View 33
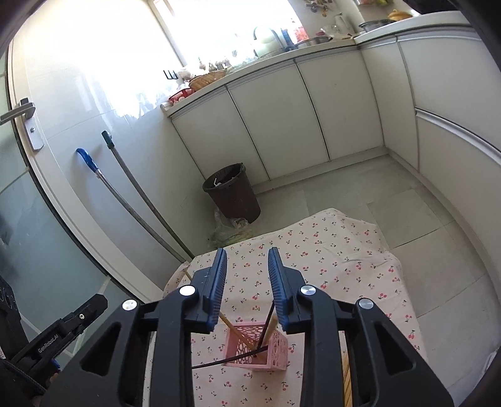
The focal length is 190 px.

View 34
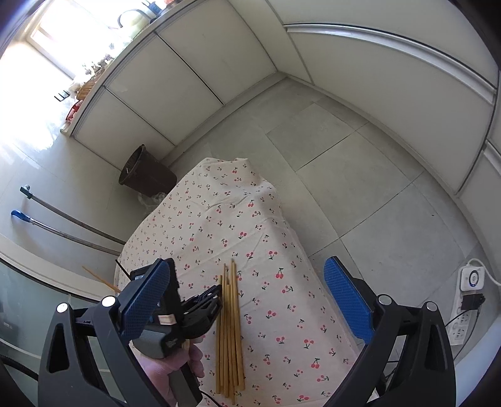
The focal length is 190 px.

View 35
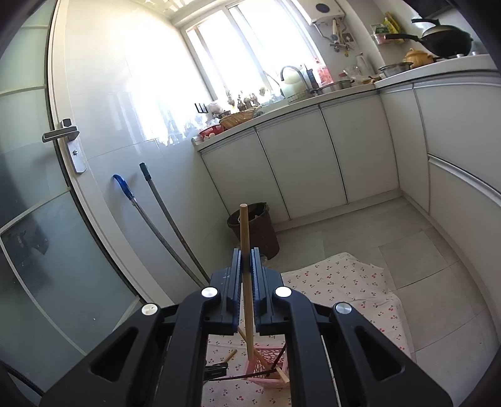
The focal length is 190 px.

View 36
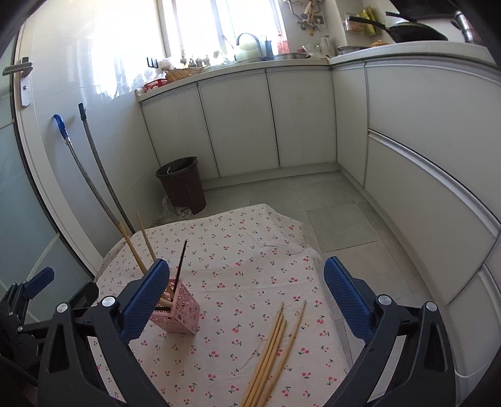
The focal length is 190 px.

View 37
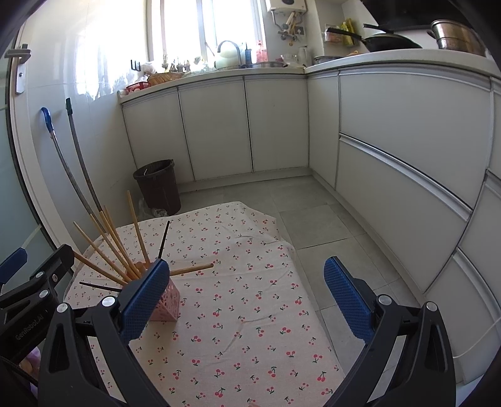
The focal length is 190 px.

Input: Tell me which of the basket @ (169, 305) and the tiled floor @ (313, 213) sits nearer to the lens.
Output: The nearer one is the basket.
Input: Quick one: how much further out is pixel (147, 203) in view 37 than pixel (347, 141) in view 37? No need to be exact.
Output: It's 0.27 metres farther away.
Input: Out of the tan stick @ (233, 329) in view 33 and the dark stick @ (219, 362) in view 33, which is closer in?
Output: The dark stick is closest.
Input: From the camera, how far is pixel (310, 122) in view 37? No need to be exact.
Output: Looks like 1.11 metres.
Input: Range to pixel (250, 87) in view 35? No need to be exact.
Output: It's roughly 1.51 metres from the lens.
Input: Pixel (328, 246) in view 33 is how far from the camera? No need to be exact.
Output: I'd say 0.42 metres.
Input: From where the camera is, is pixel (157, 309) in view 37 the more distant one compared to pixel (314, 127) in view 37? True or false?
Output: False
